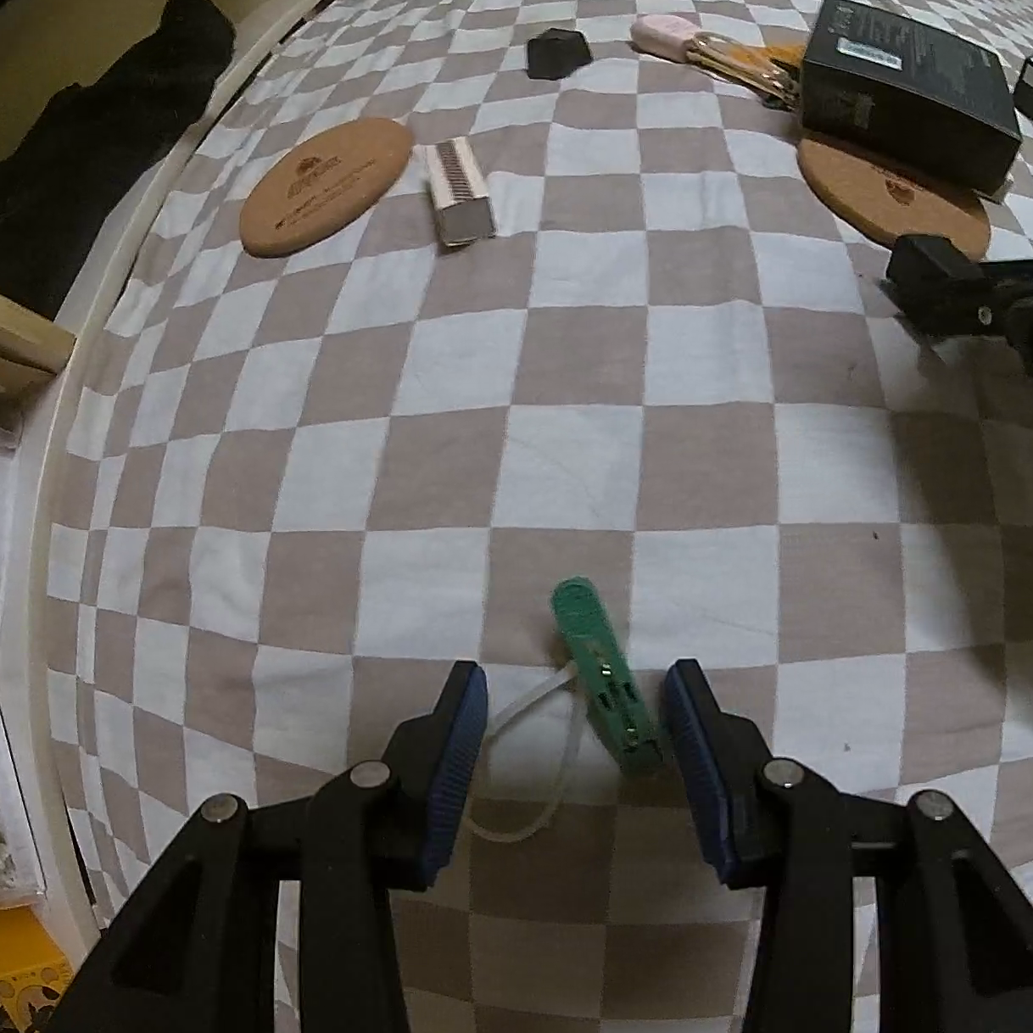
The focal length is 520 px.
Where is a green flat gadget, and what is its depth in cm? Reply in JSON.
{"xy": [605, 683], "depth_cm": 12.2}
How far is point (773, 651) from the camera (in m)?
0.13
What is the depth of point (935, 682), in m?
0.12
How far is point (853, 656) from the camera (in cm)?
12.4
